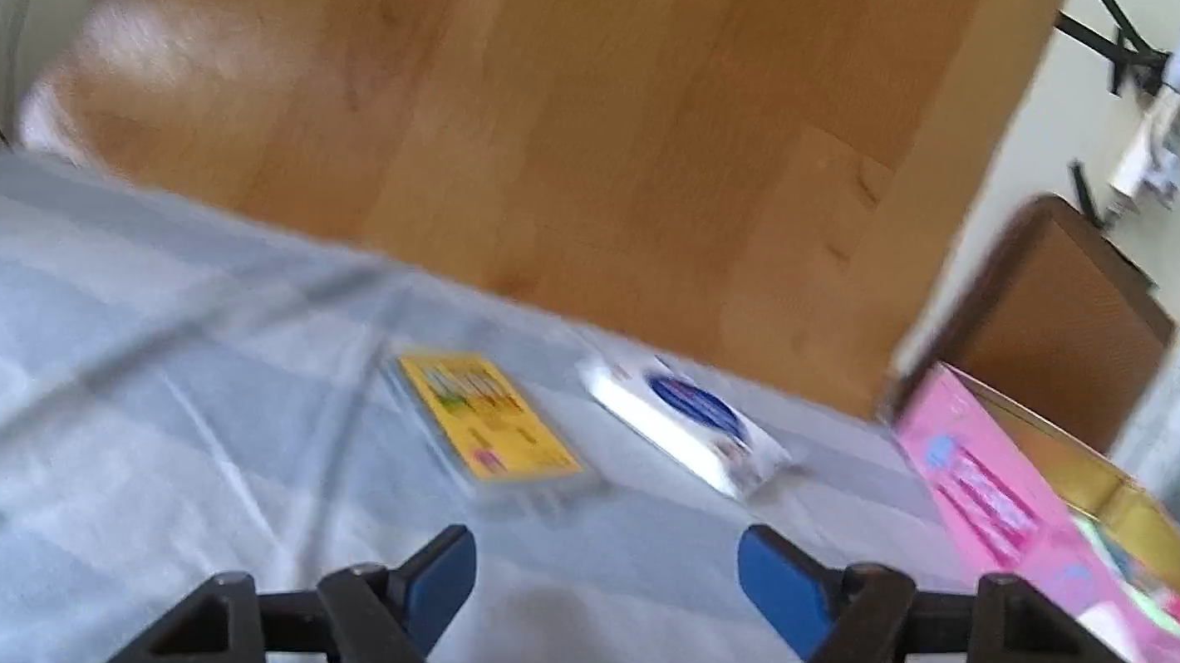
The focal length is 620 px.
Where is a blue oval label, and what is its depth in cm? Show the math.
Pixel: (698, 405)
Opposite edges: (647, 377), (744, 429)
Size in pixels = √((744 - 647)² + (429 - 377)²) = 110 px
True size ≈ 5.7 cm
Depth = focal length · true size / size in pixels = 620 · 5.7 / 110 = 32.1 cm
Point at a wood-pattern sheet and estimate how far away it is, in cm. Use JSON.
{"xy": [584, 72], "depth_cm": 37.9}
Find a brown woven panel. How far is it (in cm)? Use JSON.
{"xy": [1041, 321], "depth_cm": 47.3}
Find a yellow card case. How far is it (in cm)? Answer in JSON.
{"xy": [489, 434], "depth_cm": 22.3}
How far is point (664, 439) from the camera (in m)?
0.285
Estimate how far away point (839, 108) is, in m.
0.399
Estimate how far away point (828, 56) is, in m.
0.378
